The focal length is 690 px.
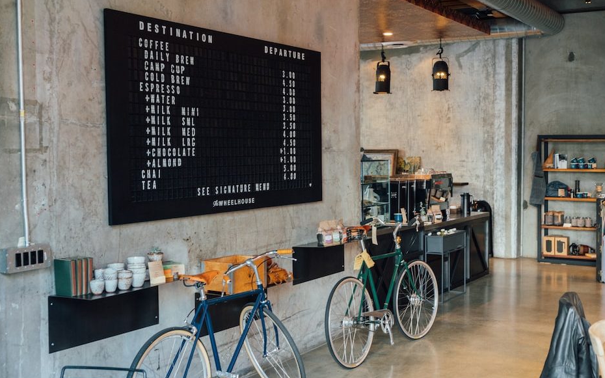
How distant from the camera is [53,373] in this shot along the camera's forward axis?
3843 mm

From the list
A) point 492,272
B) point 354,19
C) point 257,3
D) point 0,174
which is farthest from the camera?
point 492,272

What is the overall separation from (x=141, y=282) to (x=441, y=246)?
4595 millimetres

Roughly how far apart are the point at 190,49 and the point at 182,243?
1.31 metres

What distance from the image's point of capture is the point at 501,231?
11419 mm

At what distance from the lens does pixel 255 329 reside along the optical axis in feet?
17.5

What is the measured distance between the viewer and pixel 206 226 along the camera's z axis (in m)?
4.89

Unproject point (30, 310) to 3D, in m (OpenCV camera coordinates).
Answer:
(-1.46, 0.65, 3.71)

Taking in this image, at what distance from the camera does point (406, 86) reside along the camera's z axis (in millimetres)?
12287

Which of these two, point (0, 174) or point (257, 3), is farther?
point (257, 3)

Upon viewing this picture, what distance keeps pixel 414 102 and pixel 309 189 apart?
674 centimetres

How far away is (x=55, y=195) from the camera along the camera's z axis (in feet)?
12.7

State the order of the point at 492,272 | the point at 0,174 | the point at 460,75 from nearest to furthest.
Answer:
the point at 0,174 < the point at 492,272 < the point at 460,75

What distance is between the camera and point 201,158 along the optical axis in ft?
15.6

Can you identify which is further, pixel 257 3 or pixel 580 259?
pixel 580 259

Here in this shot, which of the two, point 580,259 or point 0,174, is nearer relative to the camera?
point 0,174

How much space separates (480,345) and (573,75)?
634cm

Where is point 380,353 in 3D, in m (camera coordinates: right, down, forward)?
(0.67, 1.43, 5.91)

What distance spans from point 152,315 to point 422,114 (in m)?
8.67

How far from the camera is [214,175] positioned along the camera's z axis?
16.0 ft

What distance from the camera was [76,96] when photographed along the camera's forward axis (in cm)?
396

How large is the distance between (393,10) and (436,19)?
954mm

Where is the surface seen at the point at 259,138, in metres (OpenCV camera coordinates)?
(-0.33, -0.39, 5.34)
